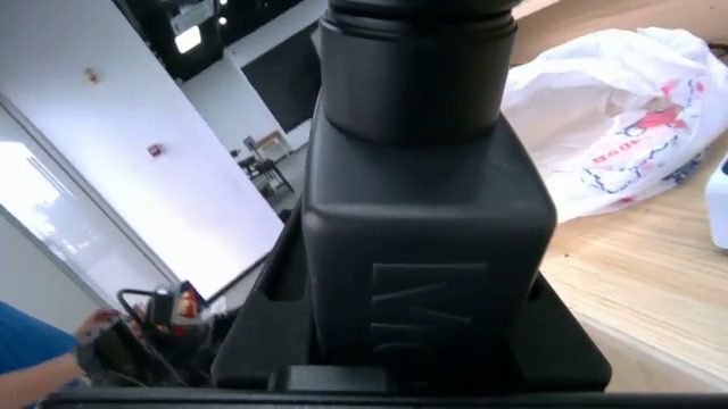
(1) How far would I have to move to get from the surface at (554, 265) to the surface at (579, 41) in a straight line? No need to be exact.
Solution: 13 in.
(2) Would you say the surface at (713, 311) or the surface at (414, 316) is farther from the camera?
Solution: The surface at (713, 311).
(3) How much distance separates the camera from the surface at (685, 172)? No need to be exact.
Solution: 14 in.
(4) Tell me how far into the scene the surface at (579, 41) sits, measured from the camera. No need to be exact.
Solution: 20 in.
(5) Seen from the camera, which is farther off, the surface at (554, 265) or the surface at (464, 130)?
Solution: The surface at (554, 265).
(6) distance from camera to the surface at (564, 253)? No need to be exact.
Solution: 14 in.
